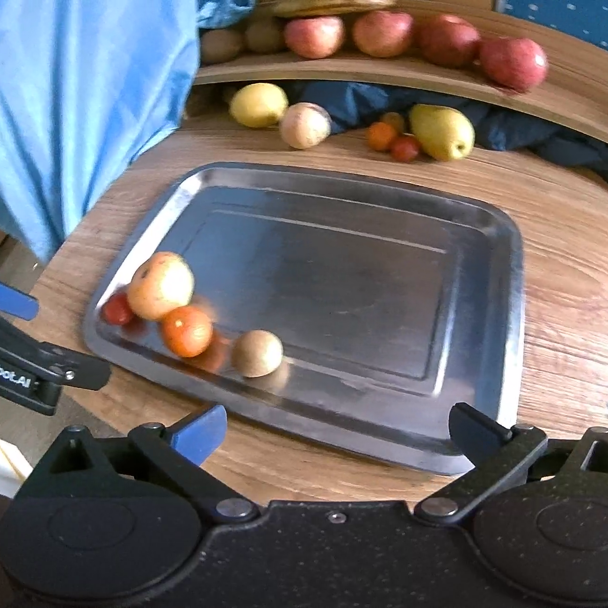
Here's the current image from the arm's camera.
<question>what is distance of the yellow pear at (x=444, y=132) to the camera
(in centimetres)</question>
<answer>26.4 cm.</answer>
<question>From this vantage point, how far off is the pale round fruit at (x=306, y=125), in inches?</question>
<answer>11.5 in.</answer>
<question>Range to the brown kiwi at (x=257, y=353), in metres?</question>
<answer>0.192 m.</answer>
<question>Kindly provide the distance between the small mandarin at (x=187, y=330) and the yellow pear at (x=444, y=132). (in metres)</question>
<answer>0.260 m.</answer>
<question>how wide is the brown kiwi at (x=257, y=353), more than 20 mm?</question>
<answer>Yep.</answer>
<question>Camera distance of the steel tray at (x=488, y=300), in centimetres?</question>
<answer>22.1 cm.</answer>
